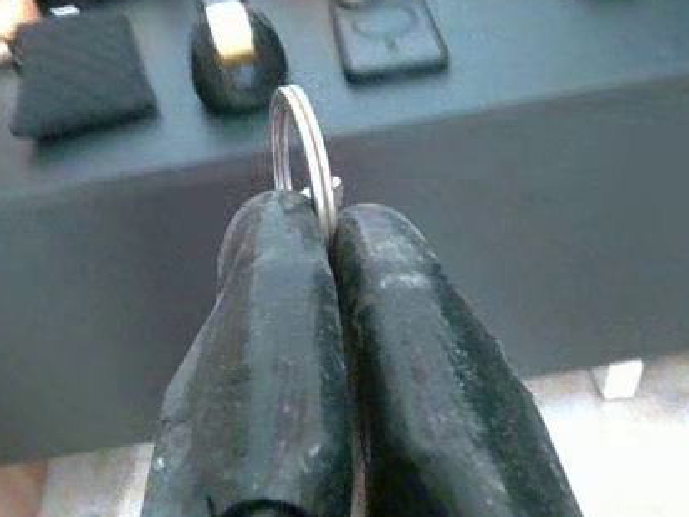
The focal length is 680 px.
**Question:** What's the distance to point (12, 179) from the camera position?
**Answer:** Maybe 46.3 centimeters.

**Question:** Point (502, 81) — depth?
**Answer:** Approximately 47.9 centimeters.

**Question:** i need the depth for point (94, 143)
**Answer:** Around 48.4 centimeters.

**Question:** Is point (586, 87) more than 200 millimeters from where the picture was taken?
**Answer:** yep

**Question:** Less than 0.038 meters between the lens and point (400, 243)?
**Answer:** nope

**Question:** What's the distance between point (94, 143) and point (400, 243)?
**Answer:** Estimated: 45.5 centimeters.

